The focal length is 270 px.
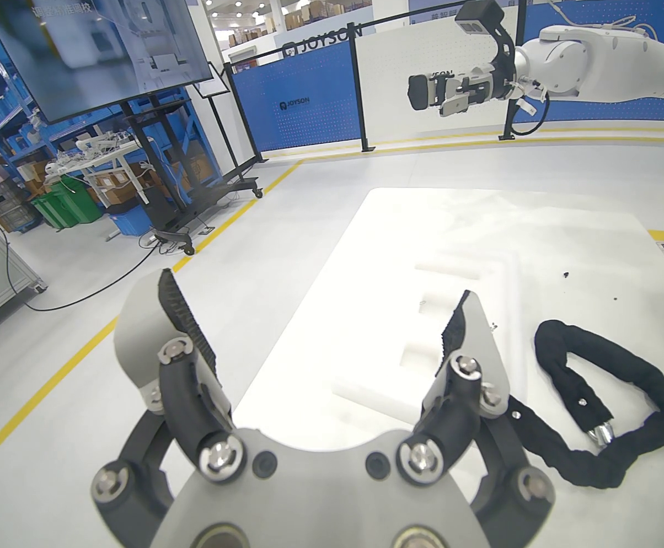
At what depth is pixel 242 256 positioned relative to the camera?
1813 mm

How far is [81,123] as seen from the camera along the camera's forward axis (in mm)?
2730

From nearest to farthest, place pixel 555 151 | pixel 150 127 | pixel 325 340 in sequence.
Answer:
pixel 325 340 < pixel 150 127 < pixel 555 151

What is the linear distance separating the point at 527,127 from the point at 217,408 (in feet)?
11.485

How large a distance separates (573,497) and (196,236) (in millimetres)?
2487

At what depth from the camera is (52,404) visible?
1.094 meters

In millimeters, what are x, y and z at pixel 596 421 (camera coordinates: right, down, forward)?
(261, 145, 241)

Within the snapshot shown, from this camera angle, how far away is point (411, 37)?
236.0 centimetres

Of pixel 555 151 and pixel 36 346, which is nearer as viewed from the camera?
pixel 36 346

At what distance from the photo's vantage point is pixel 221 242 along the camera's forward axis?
2.030m

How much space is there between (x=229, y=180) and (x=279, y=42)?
1613mm

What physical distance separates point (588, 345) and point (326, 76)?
3355 mm

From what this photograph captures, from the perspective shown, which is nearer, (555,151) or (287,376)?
(287,376)

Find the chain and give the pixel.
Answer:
(625, 360)

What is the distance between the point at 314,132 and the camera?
326.3cm

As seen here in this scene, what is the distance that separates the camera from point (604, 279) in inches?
16.03

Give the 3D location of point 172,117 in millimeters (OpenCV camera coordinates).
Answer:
(-1503, -1486, 2398)

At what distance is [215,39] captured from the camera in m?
2.842
